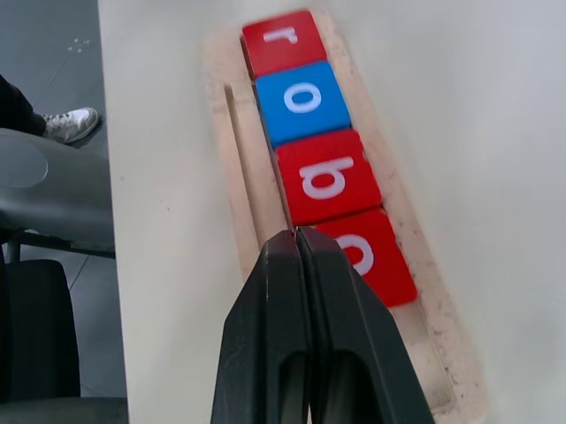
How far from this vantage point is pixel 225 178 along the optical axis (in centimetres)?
13.3

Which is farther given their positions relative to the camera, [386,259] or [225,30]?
[225,30]

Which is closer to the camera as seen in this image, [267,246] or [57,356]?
[267,246]

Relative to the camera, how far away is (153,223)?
13.9cm

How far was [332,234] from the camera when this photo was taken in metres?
0.111

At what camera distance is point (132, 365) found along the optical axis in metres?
0.120

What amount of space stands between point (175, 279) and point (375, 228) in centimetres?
7.4

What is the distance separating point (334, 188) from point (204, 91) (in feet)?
0.268

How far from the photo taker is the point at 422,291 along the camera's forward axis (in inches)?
4.27

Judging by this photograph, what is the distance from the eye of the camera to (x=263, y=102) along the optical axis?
135 millimetres

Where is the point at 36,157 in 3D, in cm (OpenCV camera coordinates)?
(-21.3, -4.8, 30.5)

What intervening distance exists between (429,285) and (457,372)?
2.5 cm

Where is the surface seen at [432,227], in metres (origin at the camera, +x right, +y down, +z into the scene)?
(0.054, 0.005, 0.123)

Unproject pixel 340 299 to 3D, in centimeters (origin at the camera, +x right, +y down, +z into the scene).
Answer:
(1.2, 1.6, 6.5)

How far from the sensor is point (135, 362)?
0.120 metres

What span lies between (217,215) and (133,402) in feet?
0.229

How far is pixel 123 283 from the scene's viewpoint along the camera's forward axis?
13.2 cm

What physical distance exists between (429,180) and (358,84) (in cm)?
4.8

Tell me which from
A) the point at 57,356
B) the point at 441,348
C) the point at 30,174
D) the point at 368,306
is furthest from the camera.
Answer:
the point at 57,356

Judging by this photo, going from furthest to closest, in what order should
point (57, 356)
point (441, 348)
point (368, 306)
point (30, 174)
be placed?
point (57, 356) → point (30, 174) → point (441, 348) → point (368, 306)

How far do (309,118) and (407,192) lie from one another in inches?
1.78

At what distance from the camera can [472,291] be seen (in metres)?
0.114

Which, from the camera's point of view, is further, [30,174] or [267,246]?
[30,174]
